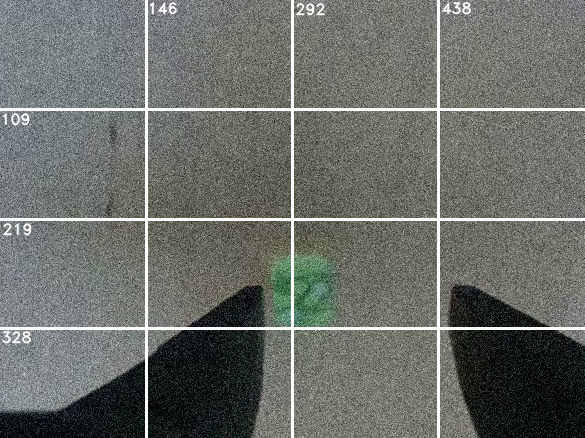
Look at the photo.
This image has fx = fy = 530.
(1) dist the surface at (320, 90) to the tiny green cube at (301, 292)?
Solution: 0.048 meters.
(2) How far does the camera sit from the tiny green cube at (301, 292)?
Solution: 0.126 meters.
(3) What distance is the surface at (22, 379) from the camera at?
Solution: 0.125 meters.
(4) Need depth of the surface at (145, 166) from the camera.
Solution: 0.117 meters.
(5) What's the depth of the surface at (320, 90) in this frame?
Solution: 0.118 meters.
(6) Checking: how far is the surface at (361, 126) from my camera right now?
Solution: 0.120 meters.
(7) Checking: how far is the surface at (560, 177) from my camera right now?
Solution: 0.128 meters.
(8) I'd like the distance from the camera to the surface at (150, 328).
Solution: 0.125 meters.
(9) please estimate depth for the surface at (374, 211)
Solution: 0.125 meters.
